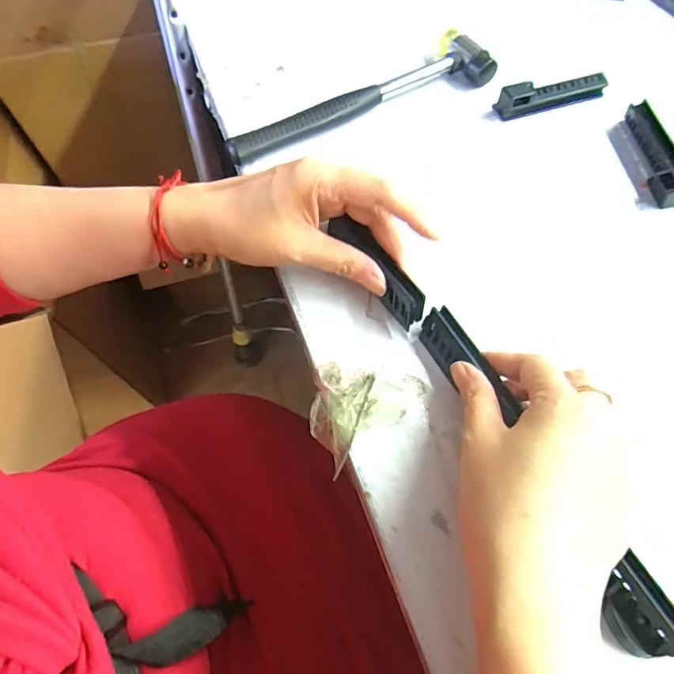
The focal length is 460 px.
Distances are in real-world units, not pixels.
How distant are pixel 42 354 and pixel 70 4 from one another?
571mm

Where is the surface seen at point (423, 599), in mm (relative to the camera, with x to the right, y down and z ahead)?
(43, 129, 224)

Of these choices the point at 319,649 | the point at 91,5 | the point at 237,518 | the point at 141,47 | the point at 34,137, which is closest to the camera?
the point at 319,649

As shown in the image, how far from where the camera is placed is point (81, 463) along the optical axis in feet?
1.39

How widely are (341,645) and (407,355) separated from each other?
0.805 feet

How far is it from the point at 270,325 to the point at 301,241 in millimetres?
933

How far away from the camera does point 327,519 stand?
41.3 centimetres

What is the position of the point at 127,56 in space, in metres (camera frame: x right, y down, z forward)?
(-0.281, -0.377, 0.611)

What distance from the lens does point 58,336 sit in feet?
2.44

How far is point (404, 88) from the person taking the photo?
15.62 inches

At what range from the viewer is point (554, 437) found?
18.7 centimetres

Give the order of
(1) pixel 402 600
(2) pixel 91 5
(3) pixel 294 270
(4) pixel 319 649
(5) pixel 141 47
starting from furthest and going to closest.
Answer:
(5) pixel 141 47 → (2) pixel 91 5 → (4) pixel 319 649 → (3) pixel 294 270 → (1) pixel 402 600

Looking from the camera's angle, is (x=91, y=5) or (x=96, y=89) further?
(x=96, y=89)

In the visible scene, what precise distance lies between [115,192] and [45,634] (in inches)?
9.64

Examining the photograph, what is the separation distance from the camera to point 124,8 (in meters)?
0.56

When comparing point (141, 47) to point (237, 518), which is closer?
point (237, 518)

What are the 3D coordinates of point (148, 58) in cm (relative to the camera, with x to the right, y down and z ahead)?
(-25.8, -38.0, 62.2)

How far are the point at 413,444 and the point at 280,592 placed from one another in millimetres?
212

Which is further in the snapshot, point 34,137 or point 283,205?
point 34,137

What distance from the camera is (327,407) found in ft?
0.88

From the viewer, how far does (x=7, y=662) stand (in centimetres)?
18.8

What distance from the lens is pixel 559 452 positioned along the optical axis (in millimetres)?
184

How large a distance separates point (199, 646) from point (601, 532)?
0.800ft
